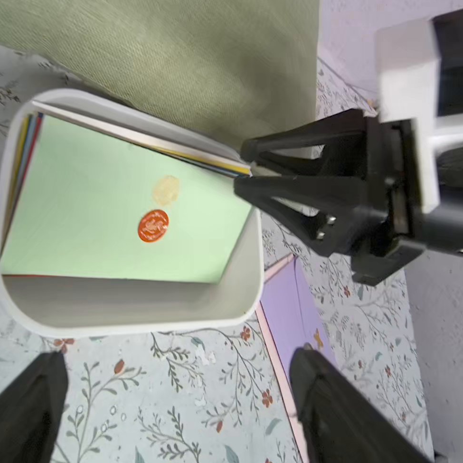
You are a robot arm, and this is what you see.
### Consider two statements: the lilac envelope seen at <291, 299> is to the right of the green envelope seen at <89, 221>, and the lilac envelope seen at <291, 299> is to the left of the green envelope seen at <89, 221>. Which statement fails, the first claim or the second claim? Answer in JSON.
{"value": "the second claim"}

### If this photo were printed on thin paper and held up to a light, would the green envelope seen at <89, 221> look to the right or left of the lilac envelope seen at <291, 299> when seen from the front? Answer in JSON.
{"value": "left"}

